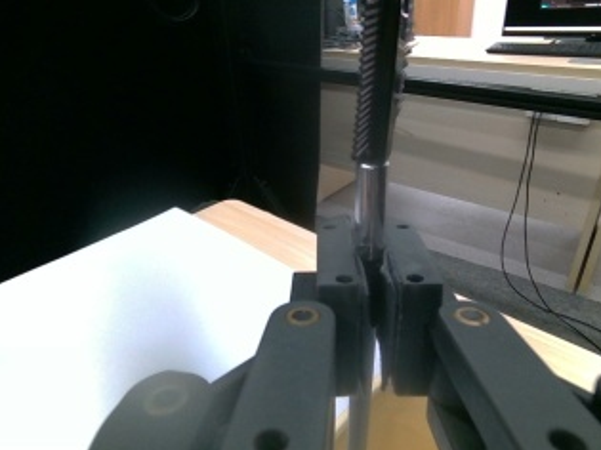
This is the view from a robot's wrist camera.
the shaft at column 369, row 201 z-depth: 0.09 metres.
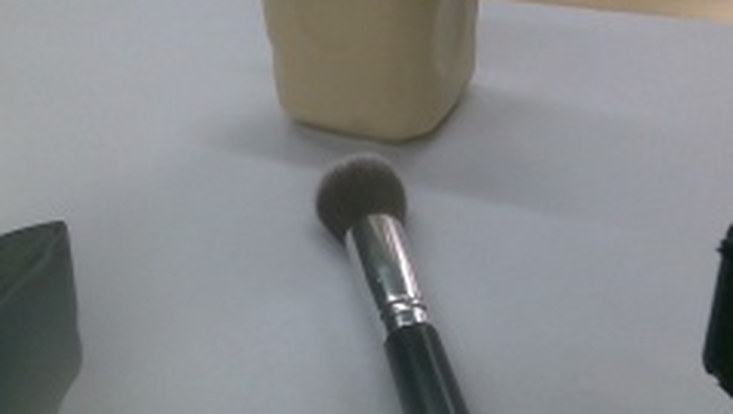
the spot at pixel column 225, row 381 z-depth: 0.20 metres.
